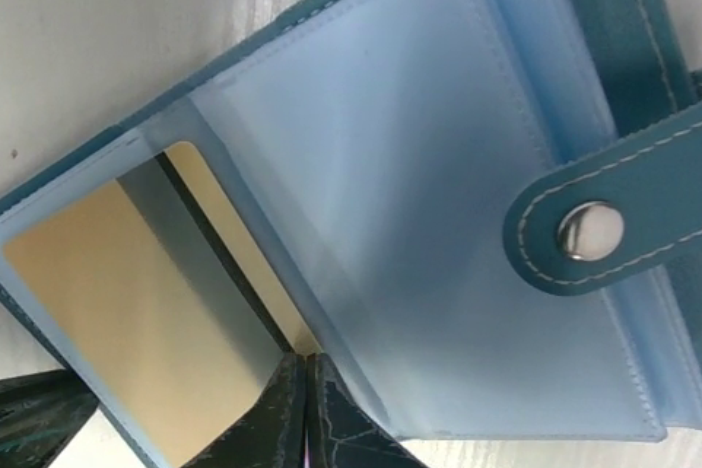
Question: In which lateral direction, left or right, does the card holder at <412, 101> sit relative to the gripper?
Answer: right

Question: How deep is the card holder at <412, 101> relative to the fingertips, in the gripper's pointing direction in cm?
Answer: 1.8

